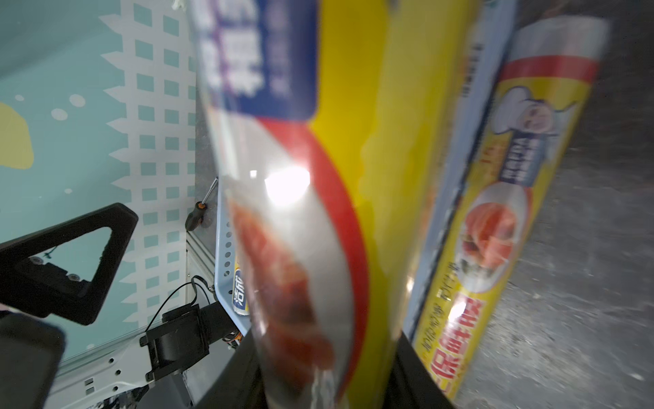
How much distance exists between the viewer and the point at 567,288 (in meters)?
0.15

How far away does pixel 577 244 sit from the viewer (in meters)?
0.14

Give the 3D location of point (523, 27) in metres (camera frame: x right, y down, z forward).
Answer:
(0.111, -0.087, 0.125)

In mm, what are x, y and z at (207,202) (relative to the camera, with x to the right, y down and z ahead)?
(-269, 9, 537)

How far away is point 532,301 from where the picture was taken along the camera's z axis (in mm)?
160

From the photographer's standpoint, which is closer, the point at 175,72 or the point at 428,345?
the point at 428,345

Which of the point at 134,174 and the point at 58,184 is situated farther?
the point at 134,174

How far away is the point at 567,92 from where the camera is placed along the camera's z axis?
0.390ft

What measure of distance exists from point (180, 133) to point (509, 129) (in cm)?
66.2

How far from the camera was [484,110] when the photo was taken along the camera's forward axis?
14.1 cm

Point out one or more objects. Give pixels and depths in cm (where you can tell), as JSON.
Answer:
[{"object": "basket", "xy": [220, 248], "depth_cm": 31.7}, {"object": "yellow roll", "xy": [318, 141]}, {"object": "small screwdriver", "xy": [198, 215], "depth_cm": 53.7}]

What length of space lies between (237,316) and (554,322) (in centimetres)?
32.2

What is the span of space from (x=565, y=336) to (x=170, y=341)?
0.47 meters

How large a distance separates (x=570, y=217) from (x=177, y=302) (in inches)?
34.33

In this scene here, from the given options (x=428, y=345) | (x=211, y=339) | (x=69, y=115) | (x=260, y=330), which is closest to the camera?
(x=260, y=330)

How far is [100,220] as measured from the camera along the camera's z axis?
0.483 feet

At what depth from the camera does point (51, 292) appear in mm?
147

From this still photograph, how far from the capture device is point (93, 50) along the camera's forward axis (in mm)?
440
